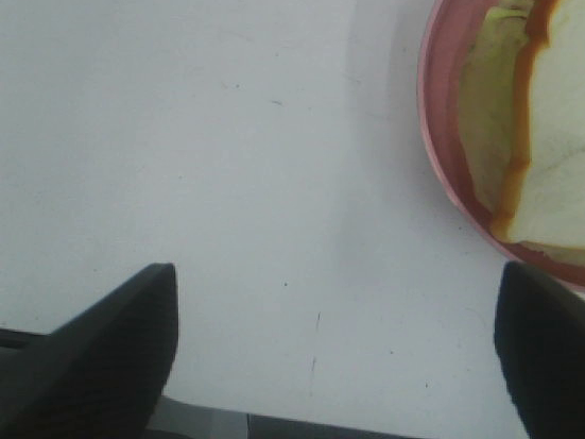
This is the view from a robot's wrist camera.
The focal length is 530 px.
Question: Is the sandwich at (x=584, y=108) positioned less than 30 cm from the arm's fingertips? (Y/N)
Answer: Y

